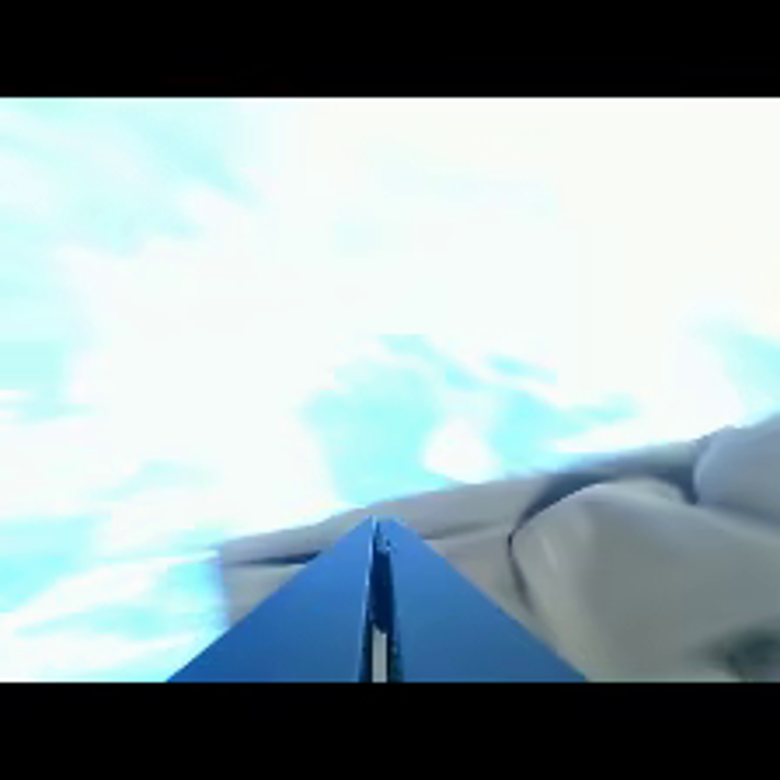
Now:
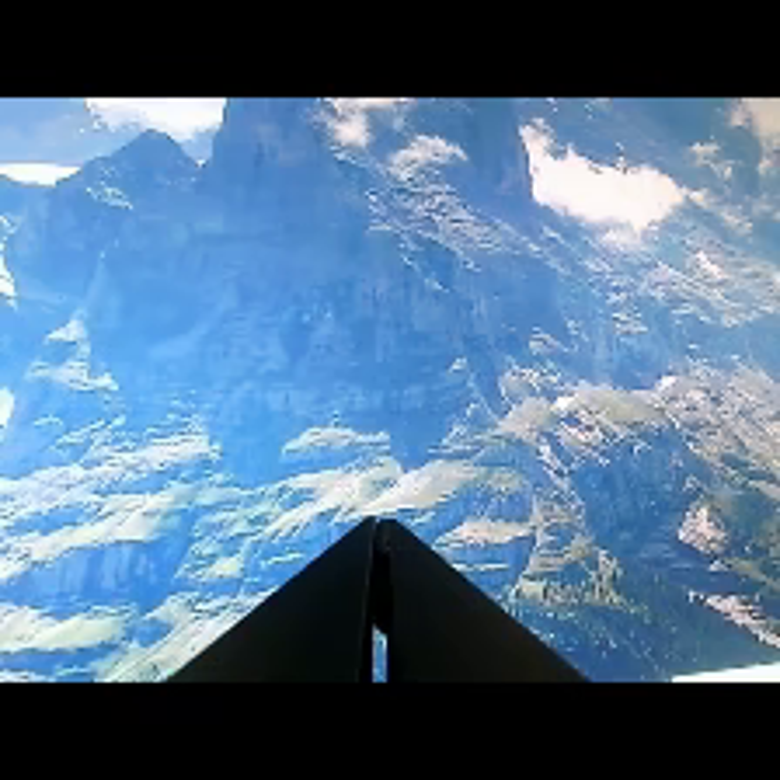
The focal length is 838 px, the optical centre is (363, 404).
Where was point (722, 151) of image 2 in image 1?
out of view
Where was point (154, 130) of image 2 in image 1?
out of view
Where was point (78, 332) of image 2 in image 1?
out of view
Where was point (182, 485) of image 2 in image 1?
out of view
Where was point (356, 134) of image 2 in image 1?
out of view
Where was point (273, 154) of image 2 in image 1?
out of view
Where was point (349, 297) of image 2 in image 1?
out of view
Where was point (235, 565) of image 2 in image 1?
out of view
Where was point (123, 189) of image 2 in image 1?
out of view
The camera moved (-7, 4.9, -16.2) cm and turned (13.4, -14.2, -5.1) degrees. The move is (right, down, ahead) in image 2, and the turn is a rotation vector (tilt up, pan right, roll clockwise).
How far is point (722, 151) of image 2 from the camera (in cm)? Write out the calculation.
Same point in image 1: out of view, so can't triangulate
Depth ≈ 67.9 cm
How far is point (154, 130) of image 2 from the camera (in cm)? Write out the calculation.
Same point in image 1: out of view, so can't triangulate
Depth ≈ 57.5 cm
